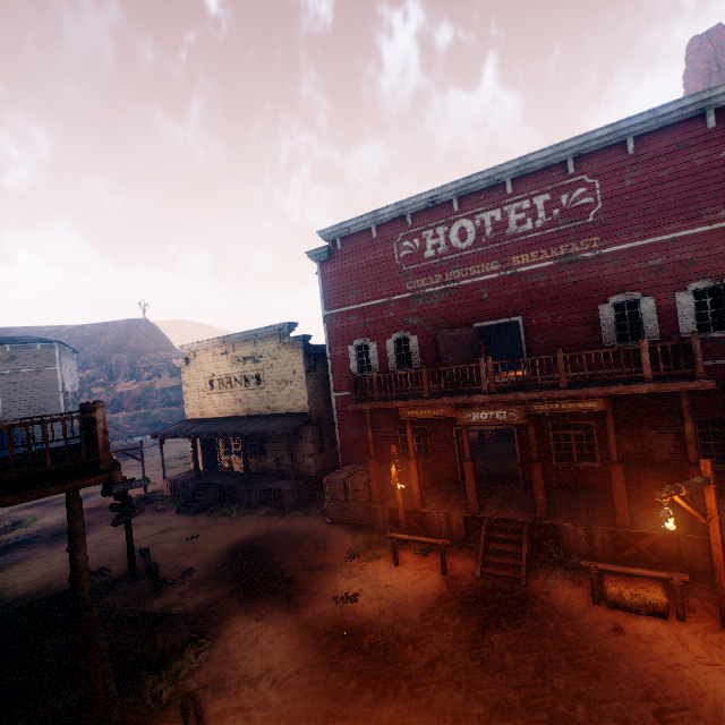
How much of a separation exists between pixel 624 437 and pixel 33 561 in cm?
2255

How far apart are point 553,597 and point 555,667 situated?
2.17 meters

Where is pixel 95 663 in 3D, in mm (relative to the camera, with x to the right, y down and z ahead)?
(-4260, 4803, 5789)

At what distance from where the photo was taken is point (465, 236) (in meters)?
14.4

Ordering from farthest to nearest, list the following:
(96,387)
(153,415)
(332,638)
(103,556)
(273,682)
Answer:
(96,387) > (153,415) > (103,556) > (332,638) > (273,682)

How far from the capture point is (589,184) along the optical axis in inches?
482

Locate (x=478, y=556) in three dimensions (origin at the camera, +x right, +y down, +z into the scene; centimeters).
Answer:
(329, 551, 1027)

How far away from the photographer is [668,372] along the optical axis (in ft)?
29.4

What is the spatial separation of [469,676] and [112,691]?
637cm

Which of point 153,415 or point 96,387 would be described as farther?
point 96,387

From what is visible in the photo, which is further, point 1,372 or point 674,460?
point 1,372

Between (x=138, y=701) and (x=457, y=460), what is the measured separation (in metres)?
11.5

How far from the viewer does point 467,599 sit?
9062mm

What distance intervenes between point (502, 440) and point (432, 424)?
330 inches

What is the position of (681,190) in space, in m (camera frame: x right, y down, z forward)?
(9.75, -5.24, 11.08)

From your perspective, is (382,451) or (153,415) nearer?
(382,451)

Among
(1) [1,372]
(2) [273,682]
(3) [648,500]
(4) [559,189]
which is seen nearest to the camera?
(2) [273,682]

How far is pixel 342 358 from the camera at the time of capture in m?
17.4

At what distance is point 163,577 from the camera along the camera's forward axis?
11938 millimetres

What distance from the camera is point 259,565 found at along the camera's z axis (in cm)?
1197

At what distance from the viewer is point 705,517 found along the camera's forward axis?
7320 mm

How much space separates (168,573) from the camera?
12148 millimetres

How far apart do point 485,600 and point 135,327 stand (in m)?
78.9
